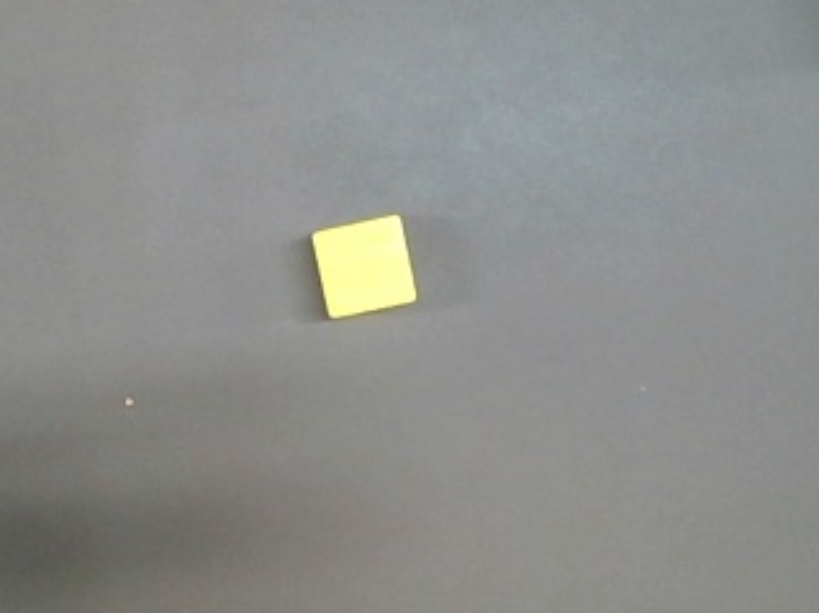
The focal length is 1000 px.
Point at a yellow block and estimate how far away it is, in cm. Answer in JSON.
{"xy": [365, 270], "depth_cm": 55.7}
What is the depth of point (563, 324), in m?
0.591
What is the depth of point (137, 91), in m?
0.584
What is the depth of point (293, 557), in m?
0.615
